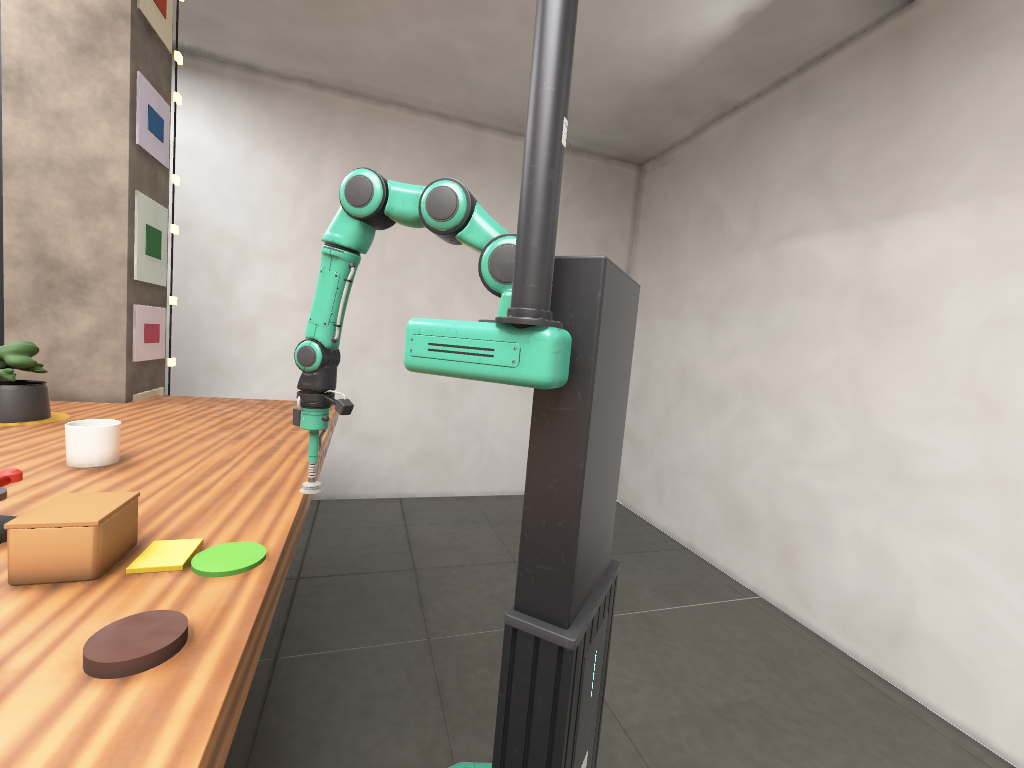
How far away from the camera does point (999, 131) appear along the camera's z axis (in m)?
1.679

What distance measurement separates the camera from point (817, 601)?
2.232 metres

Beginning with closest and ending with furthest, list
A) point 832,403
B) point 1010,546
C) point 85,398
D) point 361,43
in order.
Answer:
point 1010,546, point 85,398, point 832,403, point 361,43

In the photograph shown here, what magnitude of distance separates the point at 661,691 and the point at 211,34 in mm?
4184

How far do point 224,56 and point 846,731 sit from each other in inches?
187.41

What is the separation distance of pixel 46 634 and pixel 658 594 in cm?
254.3

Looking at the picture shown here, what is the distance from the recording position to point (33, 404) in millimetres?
1409

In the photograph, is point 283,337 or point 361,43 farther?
point 283,337

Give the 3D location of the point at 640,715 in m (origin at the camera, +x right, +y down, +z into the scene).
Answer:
(0.472, 1.219, 1.622)

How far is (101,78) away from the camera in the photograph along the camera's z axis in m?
1.686

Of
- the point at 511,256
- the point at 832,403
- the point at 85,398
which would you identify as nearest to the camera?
the point at 511,256

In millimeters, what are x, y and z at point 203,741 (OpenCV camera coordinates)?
(-277, 320, 395)

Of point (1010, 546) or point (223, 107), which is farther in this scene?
point (223, 107)

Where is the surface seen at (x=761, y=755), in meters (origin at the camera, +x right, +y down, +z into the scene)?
(0.848, 1.263, 1.500)

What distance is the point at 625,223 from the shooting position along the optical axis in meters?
3.952

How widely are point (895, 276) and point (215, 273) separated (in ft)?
12.814

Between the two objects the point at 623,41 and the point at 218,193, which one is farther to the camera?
the point at 218,193

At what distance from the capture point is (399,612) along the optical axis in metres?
2.100

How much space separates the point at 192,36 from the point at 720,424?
408.0 cm

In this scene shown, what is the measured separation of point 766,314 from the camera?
261.3 centimetres

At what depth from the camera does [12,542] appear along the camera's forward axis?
0.579 m

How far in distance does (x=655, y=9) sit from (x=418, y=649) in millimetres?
3161

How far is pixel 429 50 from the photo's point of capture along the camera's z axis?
102.84 inches
